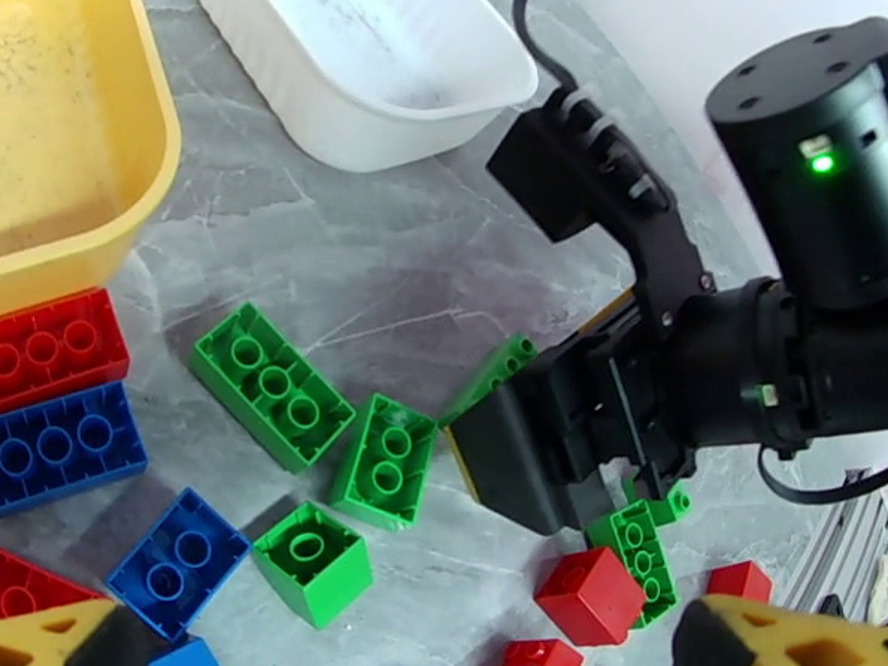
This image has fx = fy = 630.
Prompt: If the green lego seen at (245, 362) were moved across to the opposite side of the gripper, which way would it go in the image, right or left?
Response: right

Prompt: Would the green lego seen at (245, 362) get closer to the centre if the camera's view shifted right?
Response: no

